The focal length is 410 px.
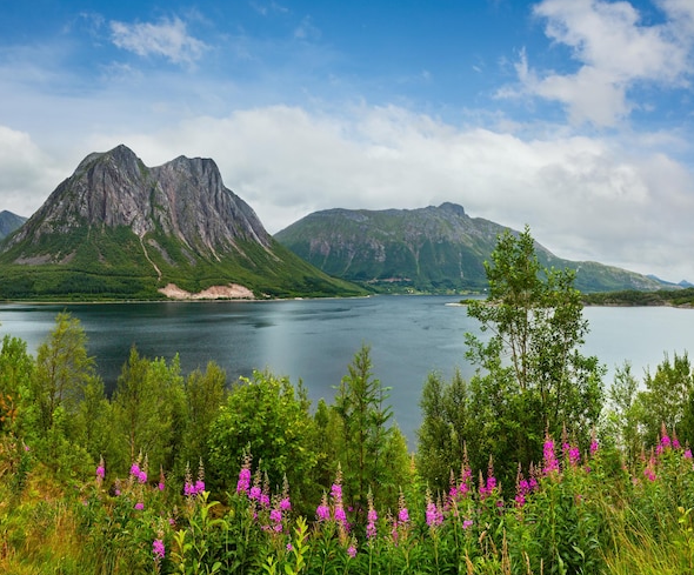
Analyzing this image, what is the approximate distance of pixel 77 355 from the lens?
130ft

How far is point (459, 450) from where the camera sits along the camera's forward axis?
1276 inches

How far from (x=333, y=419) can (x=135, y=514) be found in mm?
31475

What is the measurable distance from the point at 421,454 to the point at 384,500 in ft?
53.1

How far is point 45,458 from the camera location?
24455 mm

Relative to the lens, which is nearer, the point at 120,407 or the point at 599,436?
the point at 599,436

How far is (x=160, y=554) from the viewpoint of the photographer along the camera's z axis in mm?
5949

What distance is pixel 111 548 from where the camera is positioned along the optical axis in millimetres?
6820

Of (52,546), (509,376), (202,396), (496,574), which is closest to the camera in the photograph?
(496,574)

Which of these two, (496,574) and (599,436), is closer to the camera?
(496,574)

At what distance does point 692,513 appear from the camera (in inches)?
280

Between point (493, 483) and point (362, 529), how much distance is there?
5.62 meters

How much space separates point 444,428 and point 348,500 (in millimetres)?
23017

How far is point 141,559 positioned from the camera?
6.37m

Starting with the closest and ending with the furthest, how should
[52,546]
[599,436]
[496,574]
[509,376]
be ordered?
[496,574] < [52,546] < [599,436] < [509,376]

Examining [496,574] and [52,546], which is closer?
[496,574]

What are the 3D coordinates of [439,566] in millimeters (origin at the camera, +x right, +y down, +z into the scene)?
(1357, 4103, 6116)

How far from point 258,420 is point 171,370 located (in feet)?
92.5

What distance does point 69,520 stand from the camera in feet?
24.9

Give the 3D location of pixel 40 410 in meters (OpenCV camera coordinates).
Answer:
(-24.56, 9.94, 32.96)

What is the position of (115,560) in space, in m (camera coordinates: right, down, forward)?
(-3.72, 4.40, 6.64)

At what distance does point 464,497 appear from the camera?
7436mm

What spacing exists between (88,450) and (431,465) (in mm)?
27845
